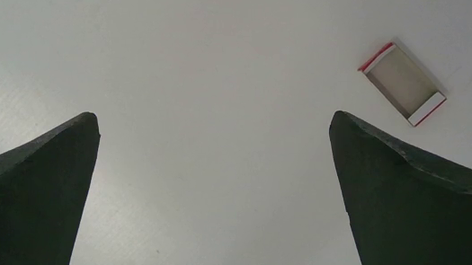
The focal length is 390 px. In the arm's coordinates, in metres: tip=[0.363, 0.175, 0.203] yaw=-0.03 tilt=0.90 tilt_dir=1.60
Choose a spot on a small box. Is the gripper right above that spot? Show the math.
Small box: pixel (393, 71)
Going straight down, the gripper lands at: (231, 97)
Gap right in the image: about 0.141 m
Gap up in the image: about 0.023 m
Image right, in the arm's axes = (cos(yaw), sin(yaw)) = (cos(-0.03), sin(-0.03)) = (1.000, -0.030)
Image up, in the arm's axes = (-sin(yaw), cos(yaw)) = (0.030, 1.000)
Move = gap right * image right + gap up * image up = 0.141 * (1.000, -0.030) + 0.023 * (0.030, 1.000) = (0.142, 0.019) m
New position = tip + move = (0.363, 0.175) + (0.142, 0.019) = (0.505, 0.194) m
Distance to move = sqrt(0.142^2 + 0.019^2) = 0.143 m
Lined up (within 0.02 m)? 0.143 >= 0.02, so no
